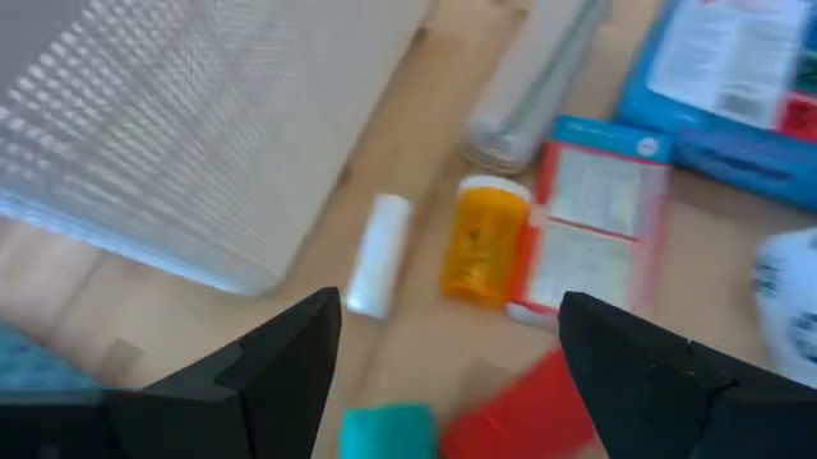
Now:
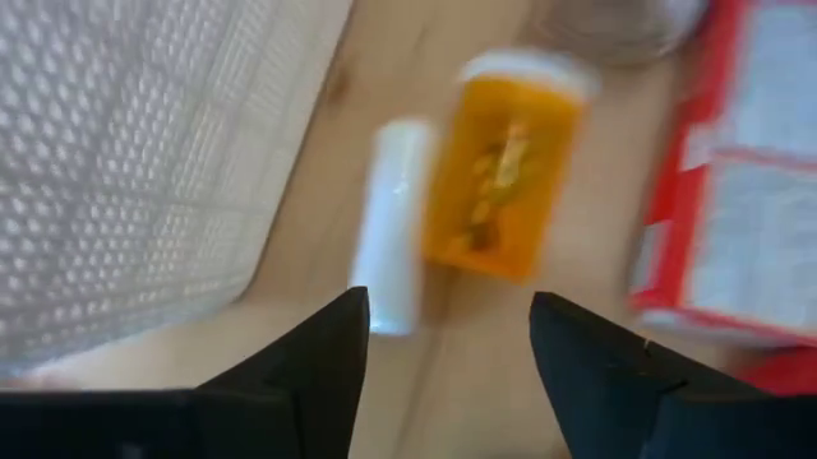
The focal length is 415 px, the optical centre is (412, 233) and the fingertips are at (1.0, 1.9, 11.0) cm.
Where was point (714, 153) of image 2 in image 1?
[546, 219]
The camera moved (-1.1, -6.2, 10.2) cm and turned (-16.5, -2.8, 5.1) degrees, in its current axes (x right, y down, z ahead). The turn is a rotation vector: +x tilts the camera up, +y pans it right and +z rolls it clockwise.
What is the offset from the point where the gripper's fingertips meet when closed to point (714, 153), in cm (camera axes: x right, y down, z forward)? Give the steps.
Match in image 1: (546, 219)
Lens distortion: small
Without the rotation = (546, 219) rotated by (16.5, 2.8, -5.1) degrees = (570, 79)
Shift in x = 570 − 714 = -144 px
Pixels from centre = 570 − 412 = 158 px
Depth = (focal length × move right − pixels from centre × move ahead) ÷ shift = (415 × (-1.1) − 158 × 10.2) ÷ (-144) = (-456.5 − 1611.6) ÷ (-144) = -2068.1 ÷ (-144) = 14.4 cm
Right of the camera = (x − centre x) × depth ÷ focal length = (714 − 412) × 14.4 ÷ 415 = 10.5 cm
Down from the camera = (y − centre y) × depth ÷ focal length = (153 − 233) × 14.4 ÷ 415 = -2.8 cm
Offset = (right, down, depth) − fingertips = (10.5, -2.8, 14.4) − (1.0, 1.9, 11.0) = (9.5, -4.7, 3.4) cm
Between the fingers? no
